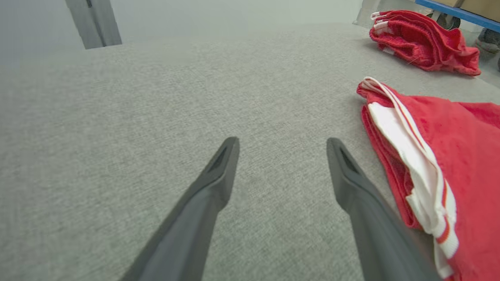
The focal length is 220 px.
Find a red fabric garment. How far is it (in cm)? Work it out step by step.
Position in the image: (407, 34)
Opposite edges: (374, 23), (477, 63)
Apparent size = sqrt((477 - 374)**2 + (63 - 23)**2) = 110 px
Physical size ~ 17.0 cm
Distance from the camera = focal length * physical size / apparent size = 220 * 17.0 / 110 = 34.0 cm
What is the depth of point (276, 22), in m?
0.729
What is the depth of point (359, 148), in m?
0.175
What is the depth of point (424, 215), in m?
0.123
